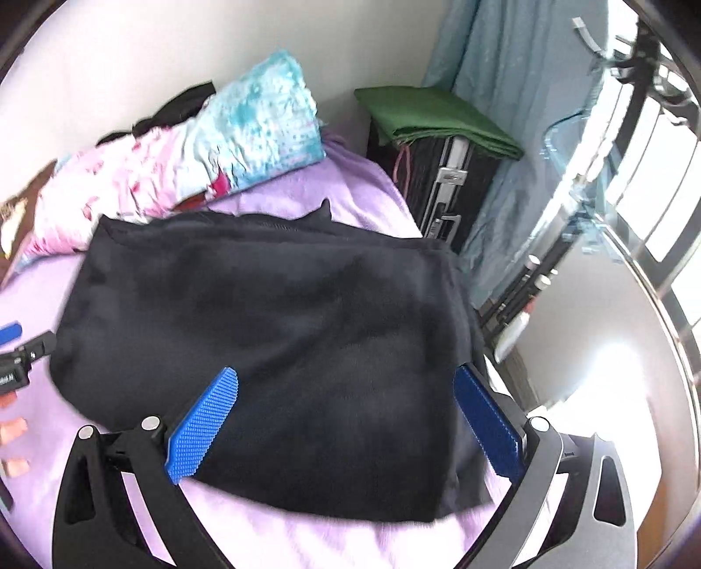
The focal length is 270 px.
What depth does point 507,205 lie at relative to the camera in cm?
58.2

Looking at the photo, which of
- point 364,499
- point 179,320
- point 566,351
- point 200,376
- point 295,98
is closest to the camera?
point 364,499

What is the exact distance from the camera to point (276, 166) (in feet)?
1.73

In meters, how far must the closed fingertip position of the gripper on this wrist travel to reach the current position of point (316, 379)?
0.07

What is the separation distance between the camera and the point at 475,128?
1.510 ft

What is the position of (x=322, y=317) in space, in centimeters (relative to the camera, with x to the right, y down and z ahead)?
(-2.0, 1.9, 22.7)

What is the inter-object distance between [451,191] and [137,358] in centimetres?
69.2

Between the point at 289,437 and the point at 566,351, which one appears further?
the point at 566,351

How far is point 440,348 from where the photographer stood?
201mm

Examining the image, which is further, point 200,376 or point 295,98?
point 295,98

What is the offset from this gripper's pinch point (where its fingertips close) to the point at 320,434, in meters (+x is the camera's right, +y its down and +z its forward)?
(-0.019, 0.060, 0.039)

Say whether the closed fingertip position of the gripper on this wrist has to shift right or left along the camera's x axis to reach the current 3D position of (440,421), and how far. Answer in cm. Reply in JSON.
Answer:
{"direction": "right", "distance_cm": 6.5}

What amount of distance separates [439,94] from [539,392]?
102.6 cm

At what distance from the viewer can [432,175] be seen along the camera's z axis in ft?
1.82

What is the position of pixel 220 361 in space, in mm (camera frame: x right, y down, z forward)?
(-105, 57, 204)

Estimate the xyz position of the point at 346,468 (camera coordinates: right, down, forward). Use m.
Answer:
(0.000, 0.117, 0.155)

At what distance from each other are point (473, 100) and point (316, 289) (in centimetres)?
81.7

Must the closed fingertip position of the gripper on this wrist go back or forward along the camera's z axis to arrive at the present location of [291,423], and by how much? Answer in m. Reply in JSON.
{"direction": "forward", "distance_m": 0.044}

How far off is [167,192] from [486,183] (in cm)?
76.2

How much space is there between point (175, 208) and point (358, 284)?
49.3 cm

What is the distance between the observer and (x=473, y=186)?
0.60 m

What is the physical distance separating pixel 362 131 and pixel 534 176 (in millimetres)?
627

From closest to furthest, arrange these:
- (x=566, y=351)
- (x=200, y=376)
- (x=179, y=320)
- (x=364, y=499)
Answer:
(x=364, y=499) → (x=200, y=376) → (x=179, y=320) → (x=566, y=351)

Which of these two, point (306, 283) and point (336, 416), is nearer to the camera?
point (336, 416)

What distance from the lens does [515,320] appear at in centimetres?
49.9

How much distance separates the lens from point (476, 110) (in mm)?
595

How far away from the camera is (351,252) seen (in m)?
0.26
